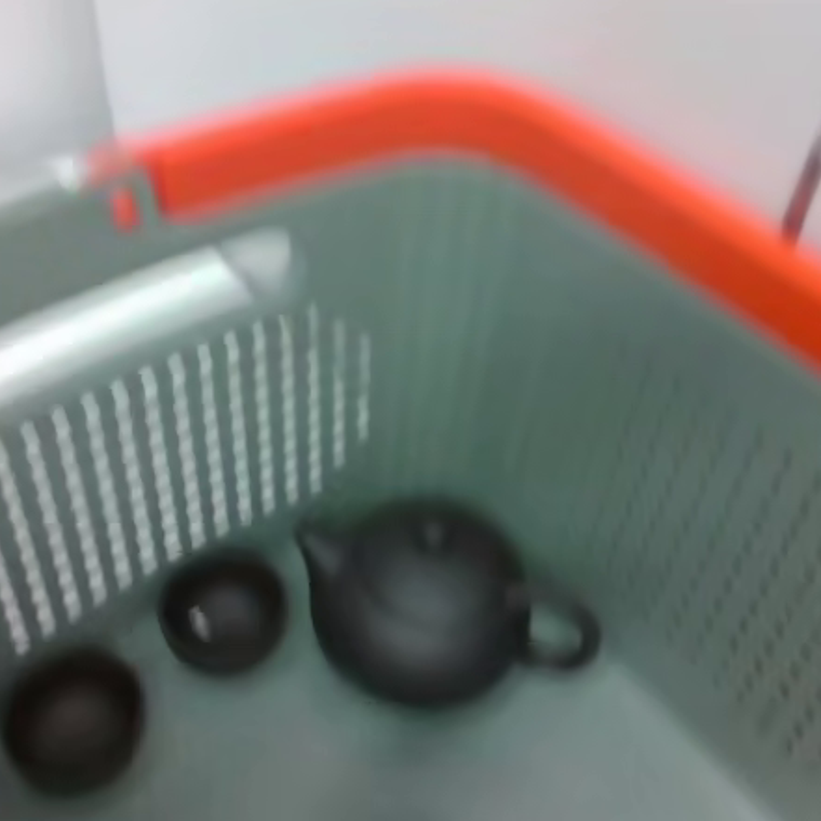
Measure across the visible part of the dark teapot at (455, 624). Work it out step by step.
Actual size ≈ 7.2 cm
Endpoints: (423, 499), (474, 697)
Apparent size = sqrt((474 - 423)^2 + (697 - 499)^2) = 204 px
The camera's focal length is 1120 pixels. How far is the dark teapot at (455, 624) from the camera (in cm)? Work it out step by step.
Distance from the camera = focal length * actual size / apparent size = 1120 * 7.2 / 204 = 39.5 cm
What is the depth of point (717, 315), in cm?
32.0
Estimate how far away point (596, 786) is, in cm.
39.9
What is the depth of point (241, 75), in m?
0.519
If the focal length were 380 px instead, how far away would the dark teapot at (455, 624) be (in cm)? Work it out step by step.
Distance from the camera = focal length * actual size / apparent size = 380 * 7.2 / 204 = 13.4 cm
